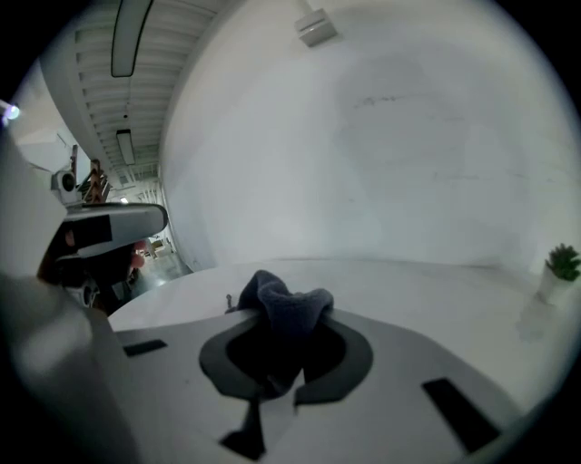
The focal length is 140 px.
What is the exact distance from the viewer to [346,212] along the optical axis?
27.4 cm

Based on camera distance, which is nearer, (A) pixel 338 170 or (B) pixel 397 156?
(B) pixel 397 156

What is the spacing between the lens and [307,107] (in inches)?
9.60

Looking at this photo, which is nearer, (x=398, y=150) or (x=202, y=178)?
(x=398, y=150)

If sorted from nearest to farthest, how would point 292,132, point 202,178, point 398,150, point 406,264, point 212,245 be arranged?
point 398,150, point 406,264, point 292,132, point 202,178, point 212,245

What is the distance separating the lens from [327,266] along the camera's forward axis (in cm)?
27.8

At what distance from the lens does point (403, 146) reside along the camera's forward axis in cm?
17.2

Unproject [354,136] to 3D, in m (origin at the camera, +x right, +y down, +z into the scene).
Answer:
(0.117, -0.186, 0.216)

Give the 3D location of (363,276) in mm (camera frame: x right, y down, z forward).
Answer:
(125, 76, 221)

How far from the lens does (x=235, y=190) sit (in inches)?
19.42

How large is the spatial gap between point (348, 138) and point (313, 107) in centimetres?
11.2

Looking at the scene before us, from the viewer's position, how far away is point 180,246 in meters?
2.112

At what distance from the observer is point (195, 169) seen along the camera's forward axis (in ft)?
2.337

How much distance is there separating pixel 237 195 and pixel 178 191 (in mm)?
1228

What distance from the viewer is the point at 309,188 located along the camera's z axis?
30.9cm

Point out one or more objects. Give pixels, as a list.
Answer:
- cloth [289, 306]

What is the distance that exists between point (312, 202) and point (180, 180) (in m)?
1.365

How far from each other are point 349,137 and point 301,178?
0.139 m
